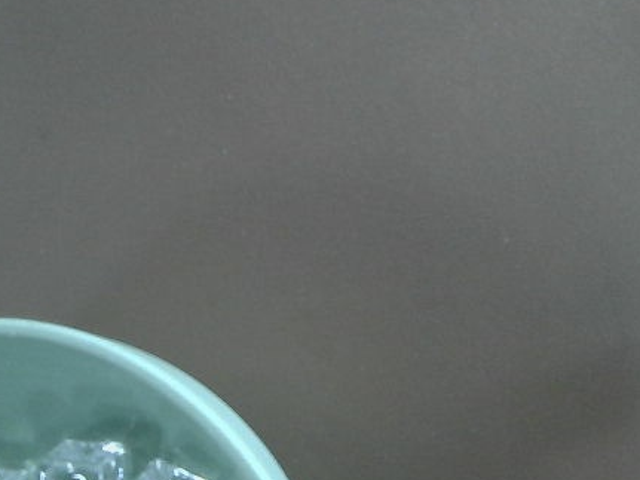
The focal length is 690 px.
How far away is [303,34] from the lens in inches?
7.59

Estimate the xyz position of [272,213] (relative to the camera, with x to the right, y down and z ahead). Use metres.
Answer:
(-0.013, -0.007, 0.190)

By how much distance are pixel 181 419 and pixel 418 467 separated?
2.49 inches

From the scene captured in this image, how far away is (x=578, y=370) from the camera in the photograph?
7.01 inches

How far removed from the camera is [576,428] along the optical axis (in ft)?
0.581

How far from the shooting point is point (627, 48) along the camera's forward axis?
18.3cm

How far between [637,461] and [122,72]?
6.80 inches

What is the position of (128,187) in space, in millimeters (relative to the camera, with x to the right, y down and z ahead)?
(-55, -15, 195)

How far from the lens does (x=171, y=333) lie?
190 millimetres

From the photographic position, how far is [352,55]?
0.191 m

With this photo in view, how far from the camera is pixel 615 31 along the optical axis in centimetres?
18.4

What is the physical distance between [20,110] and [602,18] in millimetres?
165

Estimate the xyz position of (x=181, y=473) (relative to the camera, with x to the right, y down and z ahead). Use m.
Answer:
(-0.037, 0.062, 0.180)

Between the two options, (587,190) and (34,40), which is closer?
(587,190)

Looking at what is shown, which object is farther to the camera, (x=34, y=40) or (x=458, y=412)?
(x=34, y=40)

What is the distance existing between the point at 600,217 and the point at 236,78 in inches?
4.09

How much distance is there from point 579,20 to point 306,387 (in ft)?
0.394

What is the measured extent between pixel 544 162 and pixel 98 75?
0.127 meters

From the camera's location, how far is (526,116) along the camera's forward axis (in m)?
0.185

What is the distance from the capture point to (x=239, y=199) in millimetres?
191
